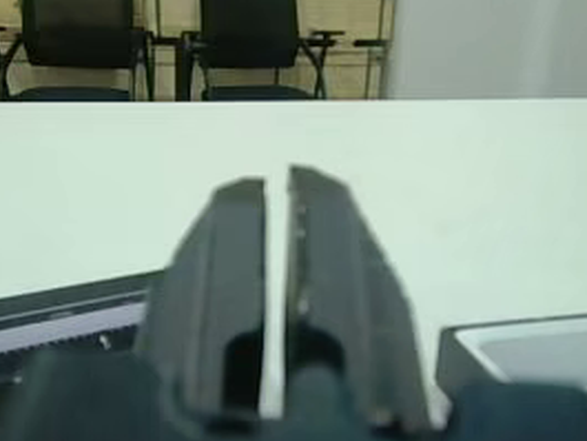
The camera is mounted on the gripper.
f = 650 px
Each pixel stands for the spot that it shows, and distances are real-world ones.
(1) Length of the straight line joining the spot at (539, 167) and the spot at (289, 125)? No need to be exact. Spell it out.
Solution: Twenty-two centimetres
(2) Pick the farther one: the spot at (249, 76) or the spot at (402, 178).
Solution: The spot at (249, 76)
(3) Less than 90 centimetres between the lens and the spot at (289, 125)? Answer yes or no.
Solution: Yes
(4) Tell me the distance between the camera and the spot at (415, 233). No need to be exact. Spell it out.
Solution: Thirty-eight centimetres
(5) How much distance separates the camera from the spot at (539, 167)? No need to be exact. Spell it out.
Solution: Fifty centimetres
